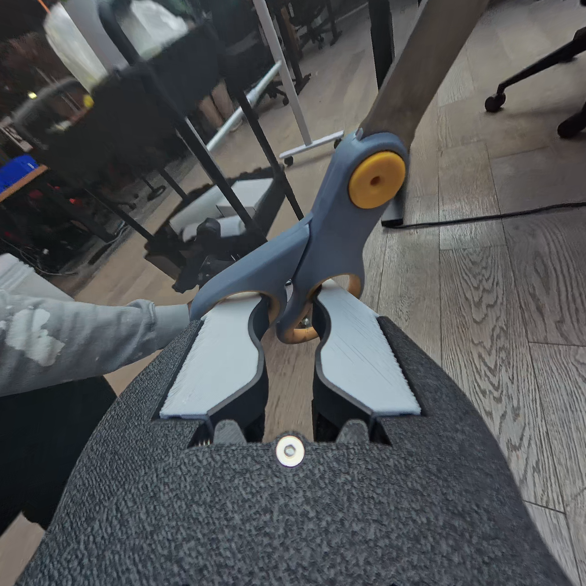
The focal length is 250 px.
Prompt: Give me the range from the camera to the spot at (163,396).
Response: 6.7cm

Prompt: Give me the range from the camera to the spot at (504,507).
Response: 4.7cm

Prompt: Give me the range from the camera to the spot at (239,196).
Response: 64.9cm

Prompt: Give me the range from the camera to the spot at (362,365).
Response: 7.6cm

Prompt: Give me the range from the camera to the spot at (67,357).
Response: 33.1cm

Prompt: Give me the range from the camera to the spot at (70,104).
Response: 258.0cm

